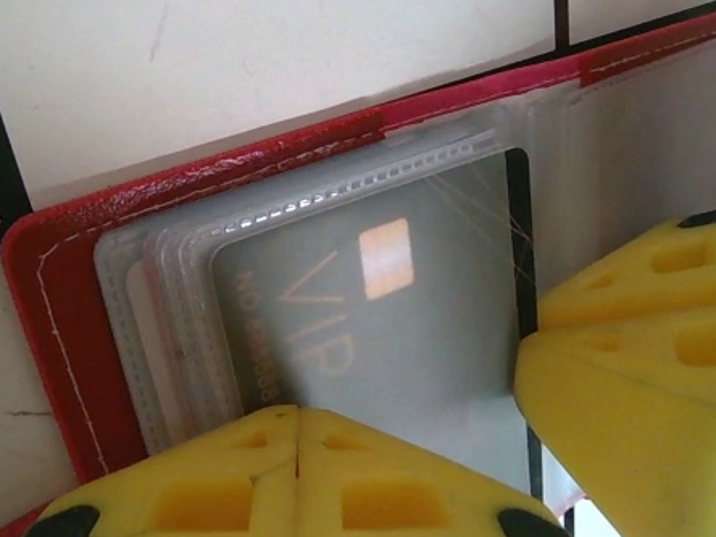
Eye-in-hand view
**how far left-right is the red card holder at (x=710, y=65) relative to the hand
I need it in mm.**
85 to the right

**Which vertical adjustment, up or down in the camera picture, aims the jaws straight at the red card holder?**
up

**The red card holder — how far ahead of the fingertips along the approach axis in mm?**
61

